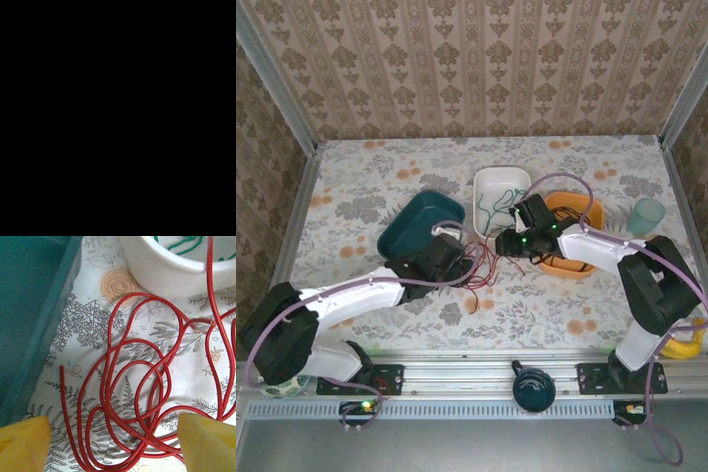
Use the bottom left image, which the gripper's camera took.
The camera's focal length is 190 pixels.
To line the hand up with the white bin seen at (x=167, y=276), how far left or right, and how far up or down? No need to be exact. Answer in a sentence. The move is 4 cm to the right and 6 cm up.
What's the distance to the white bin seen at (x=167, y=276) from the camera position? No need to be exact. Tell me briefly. About 14 cm.
